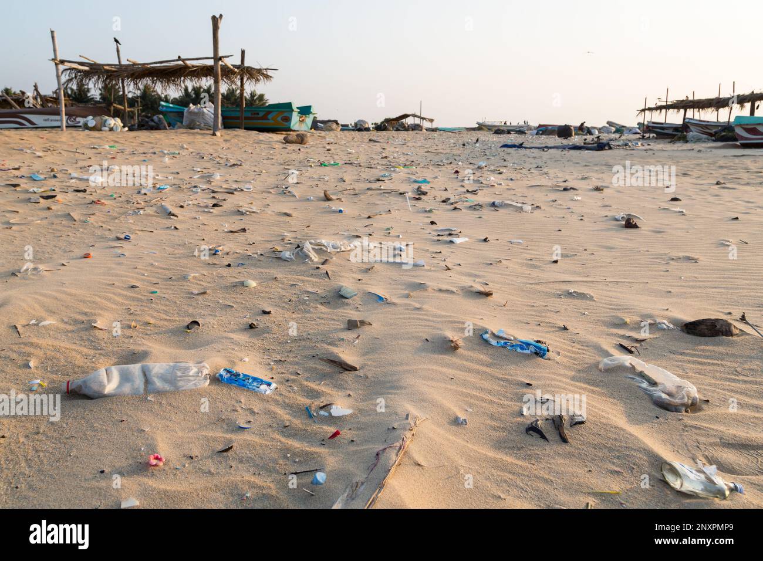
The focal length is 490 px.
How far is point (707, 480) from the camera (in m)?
1.770
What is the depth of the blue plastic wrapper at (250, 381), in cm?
243.2
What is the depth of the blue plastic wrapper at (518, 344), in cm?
276.8
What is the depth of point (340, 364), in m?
2.607
